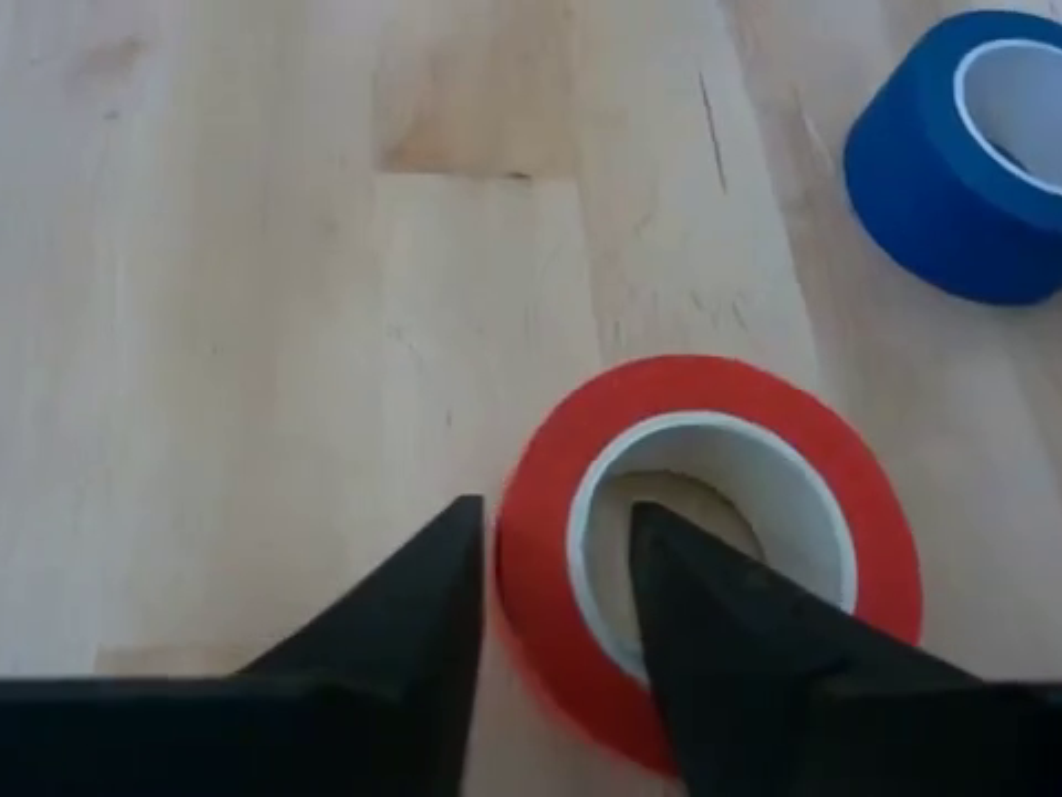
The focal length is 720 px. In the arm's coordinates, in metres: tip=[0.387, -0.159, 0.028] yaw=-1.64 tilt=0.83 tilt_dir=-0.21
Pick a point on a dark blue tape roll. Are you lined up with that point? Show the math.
Dark blue tape roll: pixel (1001, 240)
Spot straight below the gripper: (559, 529)
Offset right in the picture ~ 0.090 m
Offset up in the picture ~ 0.060 m
Picture right, in the arm's axes = (cos(yaw), sin(yaw)) = (cos(-1.64), sin(-1.64)) = (-0.069, -0.998)
Picture up, in the arm's axes = (-sin(yaw), cos(yaw)) = (0.998, -0.069)
Move = offset right * picture right + offset up * picture up = 0.090 * (-0.069, -0.998) + 0.060 * (0.998, -0.069) = (0.054, -0.094) m
Goal = tip + move = (0.387, -0.159) + (0.054, -0.094) = (0.441, -0.253) m
Length of the move = sqrt(0.054**2 + (-0.094)**2) = 0.108 m
Lined up (within 0.02 m)? 0.108 >= 0.02, so no
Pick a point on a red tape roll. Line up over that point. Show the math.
Red tape roll: pixel (695, 417)
Spot straight below the gripper: (559, 529)
Offset right in the picture ~ 0.019 m
Offset up in the picture ~ 0.014 m
Picture right, in the arm's axes = (cos(yaw), sin(yaw)) = (cos(-1.64), sin(-1.64)) = (-0.069, -0.998)
Picture up, in the arm's axes = (-sin(yaw), cos(yaw)) = (0.998, -0.069)
Move = offset right * picture right + offset up * picture up = 0.019 * (-0.069, -0.998) + 0.014 * (0.998, -0.069) = (0.013, -0.020) m
Goal = tip + move = (0.387, -0.159) + (0.013, -0.020) = (0.400, -0.179) m
Length of the move = sqrt(0.013**2 + (-0.020)**2) = 0.024 m
Lined up before moving (within 0.02 m)? 0.024 >= 0.02, so no
